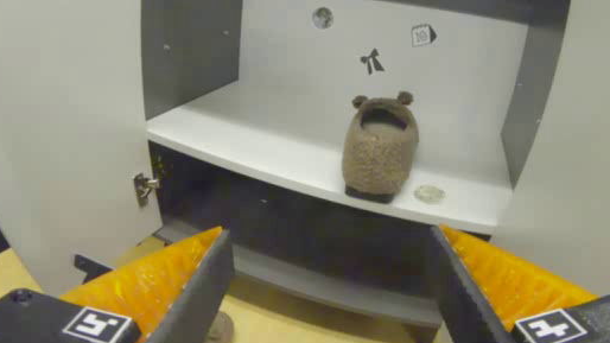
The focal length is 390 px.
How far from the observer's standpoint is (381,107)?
1.468 feet

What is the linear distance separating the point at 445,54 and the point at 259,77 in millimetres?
359

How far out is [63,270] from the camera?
16.20 inches

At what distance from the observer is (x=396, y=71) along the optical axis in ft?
1.975

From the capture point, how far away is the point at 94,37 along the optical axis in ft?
1.163

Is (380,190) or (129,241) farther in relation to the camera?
(129,241)

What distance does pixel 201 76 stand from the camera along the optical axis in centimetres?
60.6

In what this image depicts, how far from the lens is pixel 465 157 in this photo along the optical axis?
19.84 inches

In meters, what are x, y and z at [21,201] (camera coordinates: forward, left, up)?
(0.333, 0.310, -0.061)

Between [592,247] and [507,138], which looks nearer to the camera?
[592,247]

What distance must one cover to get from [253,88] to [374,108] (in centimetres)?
31.6

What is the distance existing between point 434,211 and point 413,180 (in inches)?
2.67

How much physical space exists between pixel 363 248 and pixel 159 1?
514 mm

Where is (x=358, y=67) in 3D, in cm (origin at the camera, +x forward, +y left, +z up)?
(62.4, -9.3, 20.2)

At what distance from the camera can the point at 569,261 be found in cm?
20.6

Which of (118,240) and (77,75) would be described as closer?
(77,75)

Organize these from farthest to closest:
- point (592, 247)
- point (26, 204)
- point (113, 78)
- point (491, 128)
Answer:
point (491, 128)
point (113, 78)
point (26, 204)
point (592, 247)

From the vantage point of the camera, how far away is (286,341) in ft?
1.792

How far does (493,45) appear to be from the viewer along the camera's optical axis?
513 millimetres

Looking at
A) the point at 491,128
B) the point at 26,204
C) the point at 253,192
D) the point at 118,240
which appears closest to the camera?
the point at 26,204

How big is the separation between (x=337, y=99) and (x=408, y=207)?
34.0 centimetres

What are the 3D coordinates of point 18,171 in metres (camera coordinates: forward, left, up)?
(0.321, 0.304, -0.024)

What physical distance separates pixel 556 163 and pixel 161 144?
0.465 m
